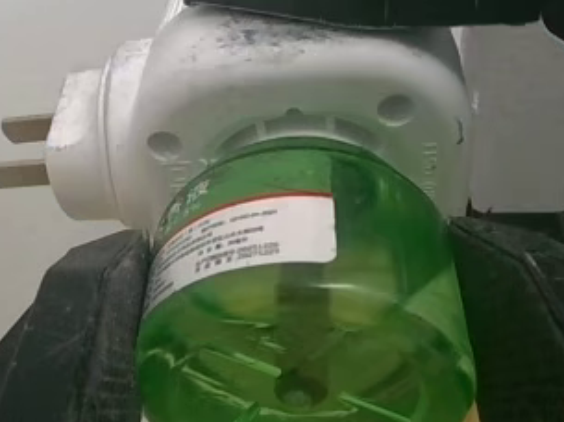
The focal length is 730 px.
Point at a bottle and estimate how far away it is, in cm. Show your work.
Pixel: (304, 343)
Endpoints: (145, 310), (461, 310)
Size in the image = 461 − 145 = 316 px
Physical size ≈ 3.8 cm
Distance = focal length × physical size ÷ size in the image = 730 × 3.8 ÷ 316 = 8.8 cm
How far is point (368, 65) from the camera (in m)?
0.10
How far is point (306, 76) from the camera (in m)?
0.10
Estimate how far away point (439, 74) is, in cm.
9.9
